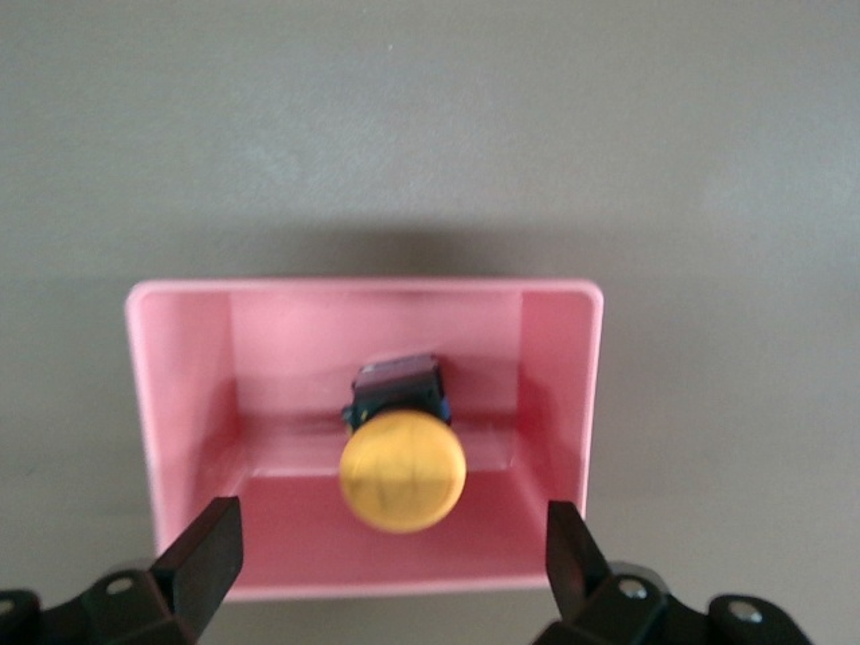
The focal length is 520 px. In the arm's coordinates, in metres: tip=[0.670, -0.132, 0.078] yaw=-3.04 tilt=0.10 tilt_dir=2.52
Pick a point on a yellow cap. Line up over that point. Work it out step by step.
Yellow cap: pixel (401, 460)
Spot straight below the gripper: (399, 513)
Error right in the picture: about 0.001 m
Error up in the picture: about 0.021 m
Picture right, in the arm's axes = (cos(yaw), sin(yaw)) = (cos(-3.04), sin(-3.04)) = (-0.995, -0.101)
Picture up, in the arm's axes = (-sin(yaw), cos(yaw)) = (0.101, -0.995)
Move = error right * picture right + error up * picture up = 0.001 * (-0.995, -0.101) + 0.021 * (0.101, -0.995) = (0.001, -0.021) m
Goal = tip + move = (0.670, -0.132) + (0.001, -0.021) = (0.671, -0.153) m
Distance to move = sqrt(0.001^2 + (-0.021)^2) = 0.021 m
Lined up before the move (within 0.02 m)? 0.021 >= 0.02, so no
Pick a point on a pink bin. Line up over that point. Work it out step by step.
Pink bin: pixel (246, 363)
Spot straight below the gripper: (399, 513)
Error right in the picture: about -0.064 m
Error up in the picture: about 0.032 m
Picture right, in the arm's axes = (cos(yaw), sin(yaw)) = (cos(-3.04), sin(-3.04)) = (-0.995, -0.101)
Picture up, in the arm's axes = (-sin(yaw), cos(yaw)) = (0.101, -0.995)
Move = error right * picture right + error up * picture up = -0.064 * (-0.995, -0.101) + 0.032 * (0.101, -0.995) = (0.067, -0.025) m
Goal = tip + move = (0.670, -0.132) + (0.067, -0.025) = (0.737, -0.157) m
Distance to move = sqrt(0.067^2 + (-0.025)^2) = 0.072 m
Lined up before the move (within 0.02 m)? 0.072 >= 0.02, so no
